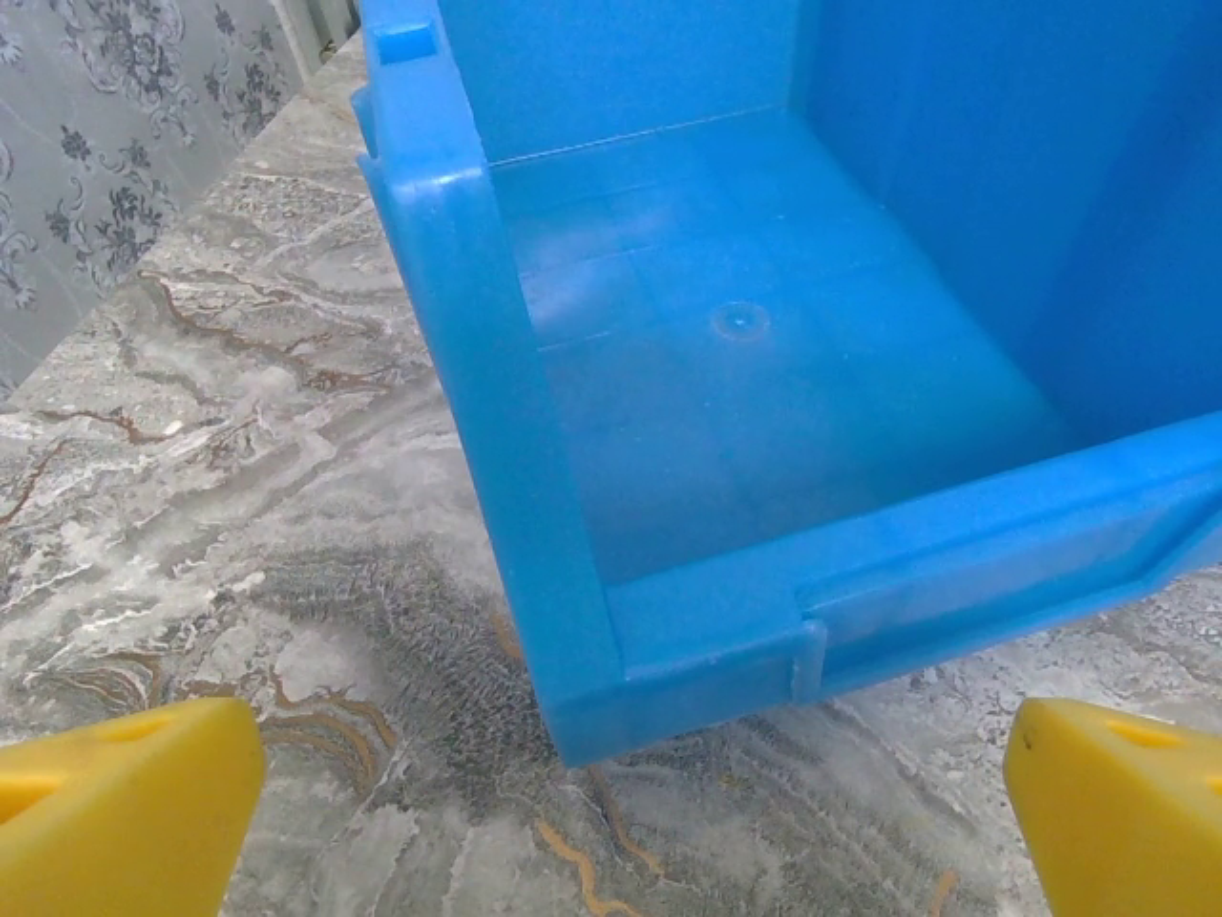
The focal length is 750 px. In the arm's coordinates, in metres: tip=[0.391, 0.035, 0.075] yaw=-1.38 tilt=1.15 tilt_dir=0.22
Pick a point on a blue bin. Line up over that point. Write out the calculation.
Blue bin: at (816, 304)
Where the gripper would land: (646, 853)
Gap right in the image: about 0.053 m
Gap up in the image: about 0.146 m
Image right, in the arm's axes = (cos(yaw), sin(yaw)) = (cos(-1.38), sin(-1.38)) = (0.190, -0.982)
Image up, in the arm's axes = (-sin(yaw), cos(yaw)) = (0.982, 0.190)
Move = gap right * image right + gap up * image up = 0.053 * (0.190, -0.982) + 0.146 * (0.982, 0.190) = (0.153, -0.024) m
Target = tip + move = (0.391, 0.035) + (0.153, -0.024) = (0.544, 0.011) m
Distance to move = sqrt(0.153^2 + (-0.024)^2) = 0.155 m
Lined up before the move (within 0.02 m)? 0.155 >= 0.02, so no
